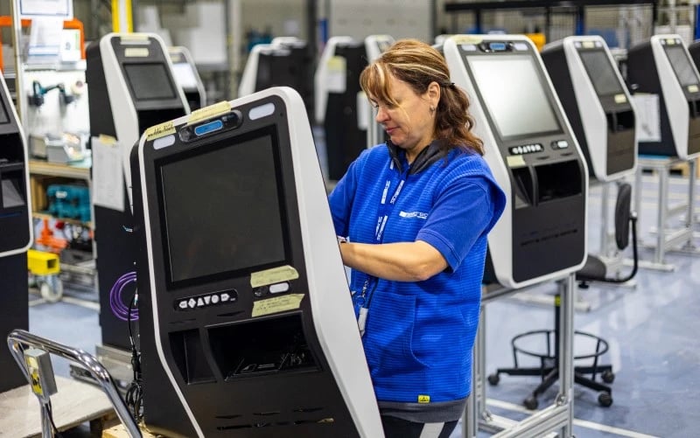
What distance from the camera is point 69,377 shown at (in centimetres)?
466

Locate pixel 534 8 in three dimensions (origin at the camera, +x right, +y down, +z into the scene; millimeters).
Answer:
(2182, -2498, 10625)

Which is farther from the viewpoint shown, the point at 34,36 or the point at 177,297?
the point at 34,36

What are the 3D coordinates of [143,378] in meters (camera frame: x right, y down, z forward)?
(-0.46, 0.36, 2.00)

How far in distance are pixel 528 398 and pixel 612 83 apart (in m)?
2.15

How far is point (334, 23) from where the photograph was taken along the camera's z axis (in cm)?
1603

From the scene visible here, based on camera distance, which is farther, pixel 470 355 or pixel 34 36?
pixel 34 36

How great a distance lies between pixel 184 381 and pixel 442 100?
86cm

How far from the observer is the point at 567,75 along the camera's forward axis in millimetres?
5199

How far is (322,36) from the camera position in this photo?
16.0m

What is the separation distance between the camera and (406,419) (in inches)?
79.8

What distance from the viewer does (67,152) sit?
19.5 ft

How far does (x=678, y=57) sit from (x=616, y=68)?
4.48ft

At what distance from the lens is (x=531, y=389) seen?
446 centimetres

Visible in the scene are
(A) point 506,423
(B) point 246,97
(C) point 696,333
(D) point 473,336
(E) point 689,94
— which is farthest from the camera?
(E) point 689,94

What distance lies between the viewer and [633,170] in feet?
18.1

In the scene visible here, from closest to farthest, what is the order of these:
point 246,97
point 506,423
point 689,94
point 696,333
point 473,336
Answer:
point 246,97, point 473,336, point 506,423, point 696,333, point 689,94

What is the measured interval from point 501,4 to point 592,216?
3.47m

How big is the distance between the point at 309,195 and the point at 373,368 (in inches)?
20.8

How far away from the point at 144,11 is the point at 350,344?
35.9ft

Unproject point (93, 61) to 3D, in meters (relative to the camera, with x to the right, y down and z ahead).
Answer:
(-1.16, -0.71, 4.04)

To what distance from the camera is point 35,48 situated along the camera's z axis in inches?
212

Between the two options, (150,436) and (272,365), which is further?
(150,436)
